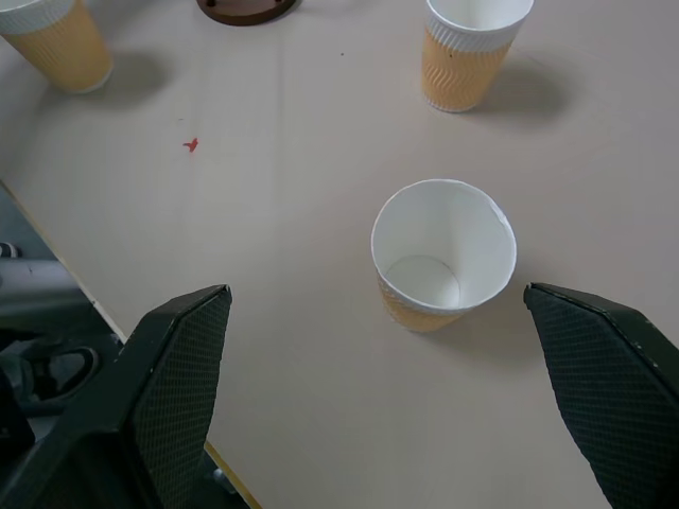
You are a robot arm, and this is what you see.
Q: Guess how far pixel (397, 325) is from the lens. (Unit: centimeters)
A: 29
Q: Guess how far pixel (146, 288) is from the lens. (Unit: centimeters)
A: 30
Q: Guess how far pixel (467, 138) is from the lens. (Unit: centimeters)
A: 34
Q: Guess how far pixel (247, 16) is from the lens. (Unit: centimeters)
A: 39
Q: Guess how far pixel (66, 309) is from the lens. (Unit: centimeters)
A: 49
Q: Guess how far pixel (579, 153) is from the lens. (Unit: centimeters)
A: 34
